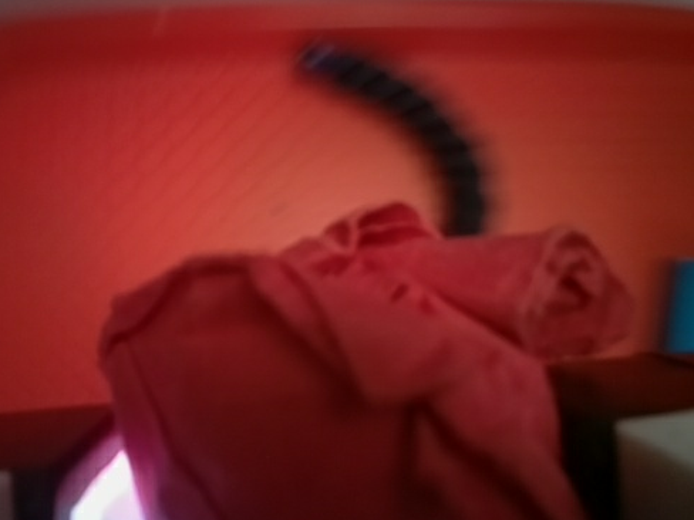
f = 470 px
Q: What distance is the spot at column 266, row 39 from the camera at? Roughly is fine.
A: 16 cm
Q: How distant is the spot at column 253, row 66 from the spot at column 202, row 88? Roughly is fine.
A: 2 cm
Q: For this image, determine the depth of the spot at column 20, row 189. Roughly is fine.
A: 16 cm
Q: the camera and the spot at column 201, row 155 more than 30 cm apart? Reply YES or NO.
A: NO
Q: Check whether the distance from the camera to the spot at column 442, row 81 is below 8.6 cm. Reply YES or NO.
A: NO
